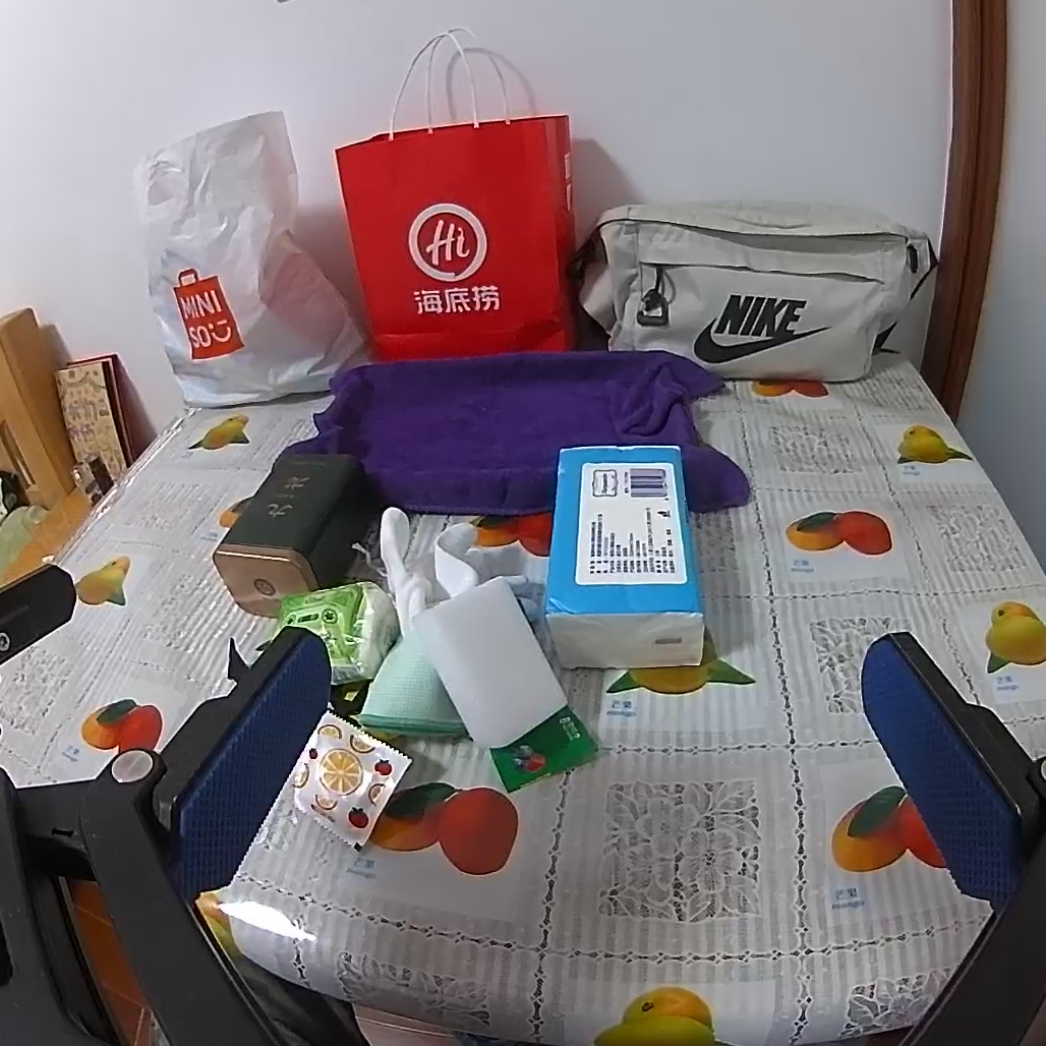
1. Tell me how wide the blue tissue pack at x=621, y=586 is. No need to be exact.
87 millimetres
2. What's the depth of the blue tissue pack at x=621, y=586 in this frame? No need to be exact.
350 millimetres
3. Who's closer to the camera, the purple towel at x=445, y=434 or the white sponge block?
The white sponge block
